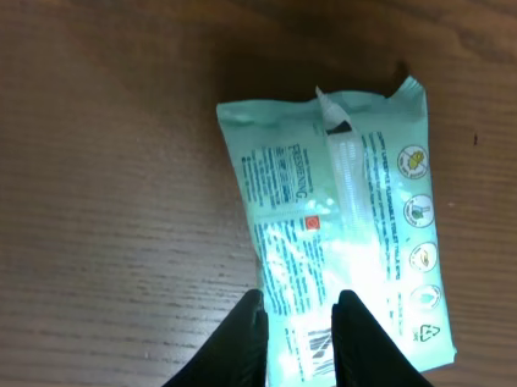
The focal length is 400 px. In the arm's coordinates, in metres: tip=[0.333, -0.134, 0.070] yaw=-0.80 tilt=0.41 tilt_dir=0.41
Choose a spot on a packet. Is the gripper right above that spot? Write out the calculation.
Packet: pixel (330, 153)
Where the gripper would land: (271, 250)
Error right in the picture ≈ 0.021 m
Error up in the picture ≈ 0.037 m
Picture right, in the arm's axes = (cos(yaw), sin(yaw)) = (cos(-0.80), sin(-0.80)) = (0.697, -0.717)
Picture up, in the arm's axes = (-sin(yaw), cos(yaw)) = (0.717, 0.697)
Move = error right × picture right + error up × picture up = 0.021 × (0.697, -0.717) + 0.037 × (0.717, 0.697) = (0.041, 0.011) m
New position = tip + move = (0.333, -0.134) + (0.041, 0.011) = (0.374, -0.123) m
Length of the move = √(0.041² + 0.011²) = 0.042 m
Lined up (within 0.02 m)? 0.042 ≥ 0.02, so no
